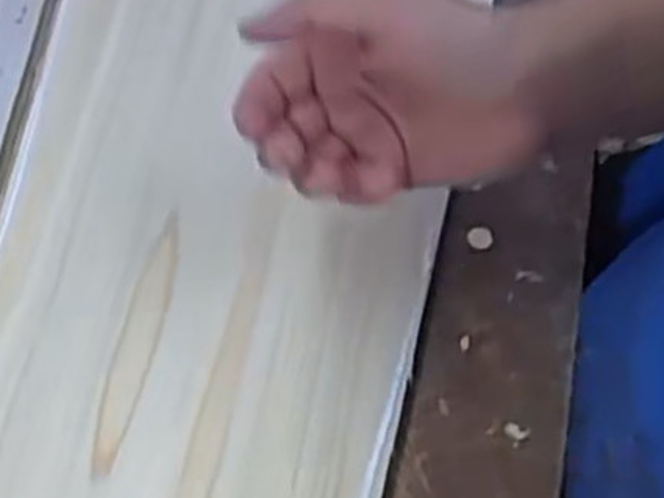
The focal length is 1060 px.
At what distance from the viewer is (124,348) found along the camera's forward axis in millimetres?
508

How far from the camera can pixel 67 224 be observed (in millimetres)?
513

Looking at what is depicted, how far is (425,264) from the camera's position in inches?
20.79

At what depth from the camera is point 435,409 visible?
509 mm

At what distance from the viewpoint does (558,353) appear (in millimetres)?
532

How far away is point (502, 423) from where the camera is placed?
1.675ft

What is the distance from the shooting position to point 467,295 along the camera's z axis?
0.534 m

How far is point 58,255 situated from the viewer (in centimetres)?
50.9

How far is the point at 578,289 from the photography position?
540mm
